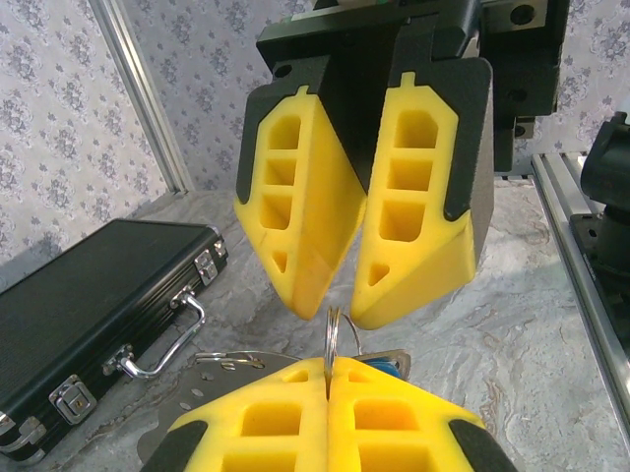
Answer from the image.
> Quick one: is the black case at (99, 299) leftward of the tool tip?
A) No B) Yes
B) Yes
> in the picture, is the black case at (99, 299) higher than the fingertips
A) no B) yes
B) yes
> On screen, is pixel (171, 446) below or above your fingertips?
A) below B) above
A) below
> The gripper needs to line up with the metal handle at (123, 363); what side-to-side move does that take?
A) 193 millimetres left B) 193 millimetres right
A) 193 millimetres left
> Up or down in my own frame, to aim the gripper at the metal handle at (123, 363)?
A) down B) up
A) down
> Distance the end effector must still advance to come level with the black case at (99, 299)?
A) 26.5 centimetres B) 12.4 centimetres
A) 26.5 centimetres
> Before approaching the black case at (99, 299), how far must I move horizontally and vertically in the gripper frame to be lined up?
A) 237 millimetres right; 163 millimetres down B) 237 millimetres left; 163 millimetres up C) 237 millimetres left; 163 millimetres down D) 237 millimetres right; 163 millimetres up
C) 237 millimetres left; 163 millimetres down
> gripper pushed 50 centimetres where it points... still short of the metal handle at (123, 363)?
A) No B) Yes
A) No
